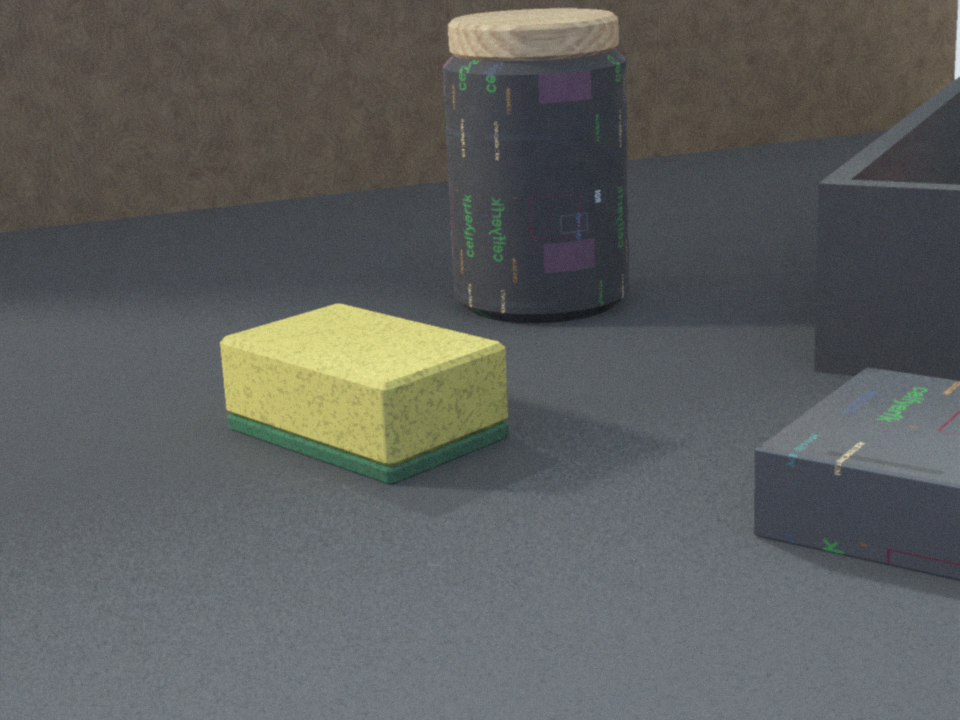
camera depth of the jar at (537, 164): 66.7 centimeters
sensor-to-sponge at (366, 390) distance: 51.5 centimeters
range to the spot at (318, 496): 51.4 centimeters
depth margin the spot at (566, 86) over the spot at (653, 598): 22.5 centimeters
